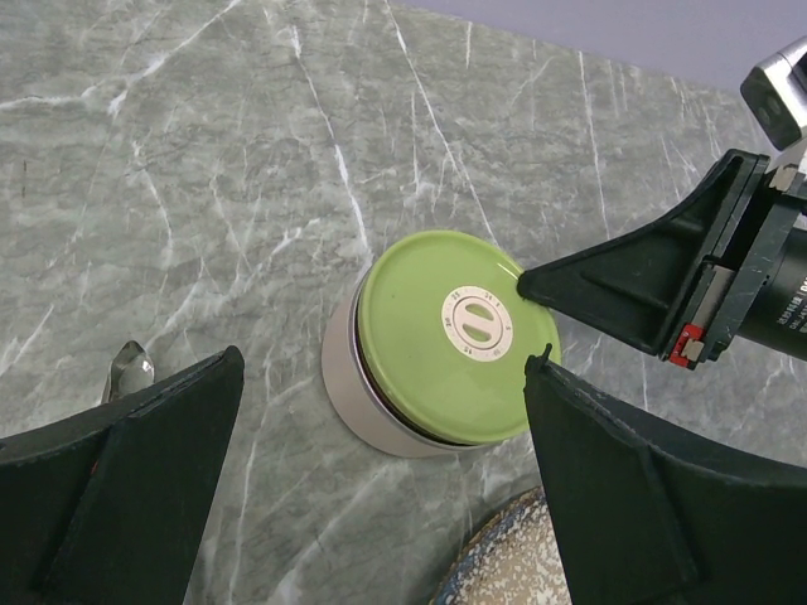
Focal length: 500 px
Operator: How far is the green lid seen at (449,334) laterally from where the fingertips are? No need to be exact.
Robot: I'd say 1 inch right.
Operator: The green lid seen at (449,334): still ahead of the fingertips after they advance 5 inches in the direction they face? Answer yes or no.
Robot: No
